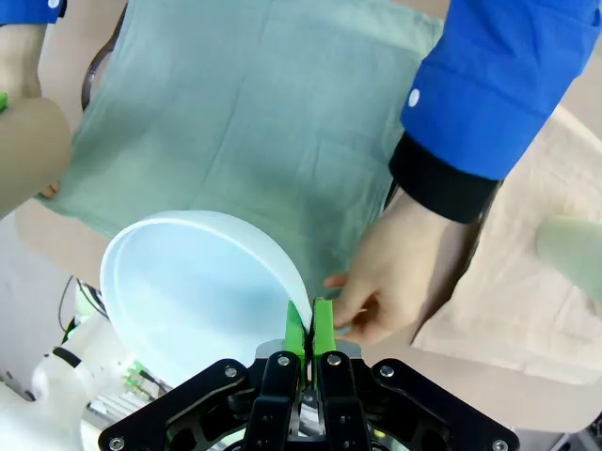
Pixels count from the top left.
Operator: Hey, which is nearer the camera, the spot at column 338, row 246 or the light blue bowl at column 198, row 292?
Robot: the light blue bowl at column 198, row 292
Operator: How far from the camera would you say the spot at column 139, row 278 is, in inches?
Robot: 6.4 inches
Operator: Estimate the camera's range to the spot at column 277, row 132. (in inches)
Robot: 14.7 inches
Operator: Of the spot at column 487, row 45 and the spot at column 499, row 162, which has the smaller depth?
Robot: the spot at column 487, row 45
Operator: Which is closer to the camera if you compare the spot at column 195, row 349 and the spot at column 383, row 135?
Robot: the spot at column 195, row 349
